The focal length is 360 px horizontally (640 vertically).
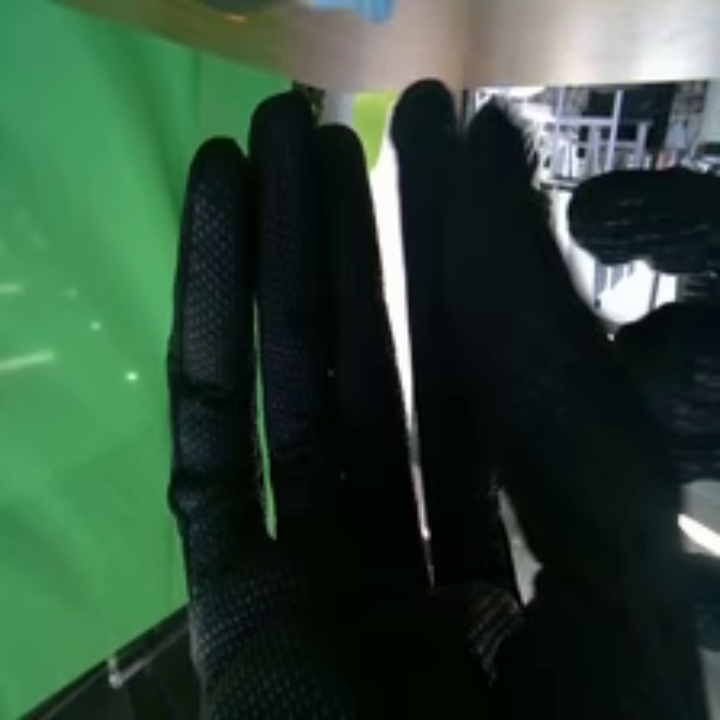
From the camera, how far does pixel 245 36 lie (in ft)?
1.048
